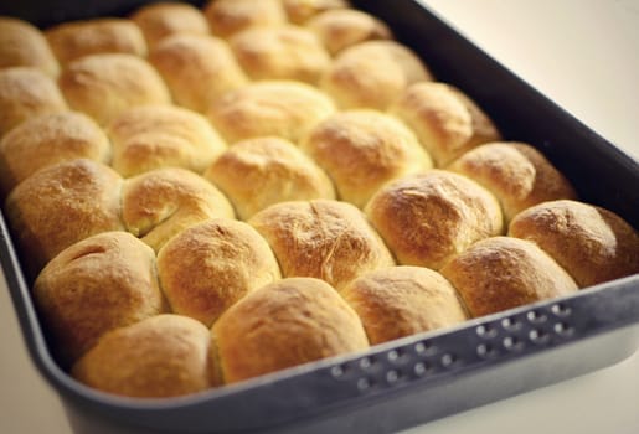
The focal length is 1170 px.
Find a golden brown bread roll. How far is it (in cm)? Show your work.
Position in the image: (285, 329)
Edge pixels: (217, 344), (354, 313)
Apparent size = √((354 - 217)² + (344 - 313)²) = 140 px
Actual size ≈ 5.8 cm
Depth = focal length × actual size / apparent size = 1170 × 5.8 / 140 = 48.5 cm
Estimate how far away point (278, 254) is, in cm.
54.9
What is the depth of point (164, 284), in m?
0.534
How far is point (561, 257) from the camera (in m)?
0.546
